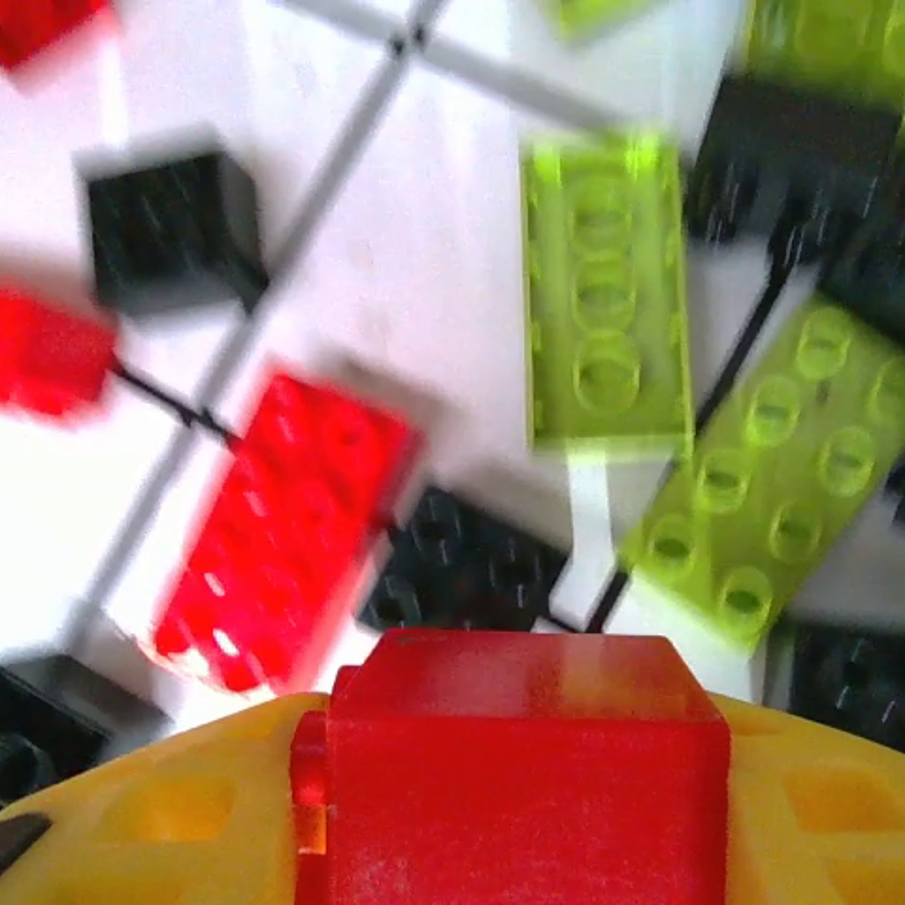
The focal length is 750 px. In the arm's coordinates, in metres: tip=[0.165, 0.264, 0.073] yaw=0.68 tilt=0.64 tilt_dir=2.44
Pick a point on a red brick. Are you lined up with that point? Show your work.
Red brick: at (513, 811)
Going straight down, the gripper lands at: (500, 735)
Offset right in the picture ≈ 0.004 m
Offset up in the picture ≈ -0.001 m
Picture right, in the arm's axes = (cos(yaw), sin(yaw)) = (cos(0.68), sin(0.68)) = (0.778, 0.629)
Picture up, in the arm's axes = (-sin(yaw), cos(yaw)) = (-0.629, 0.778)
Move = offset right × picture right + offset up × picture up = 0.004 × (0.778, 0.629) + (-0.001) × (-0.629, 0.778) = (0.004, 0.002) m
Target = tip + move = (0.165, 0.264) + (0.004, 0.002) = (0.169, 0.266) m
Distance to move = √(0.004² + 0.002²) = 0.004 m
Lined up (within 0.02 m)? 0.004 < 0.02, so yes
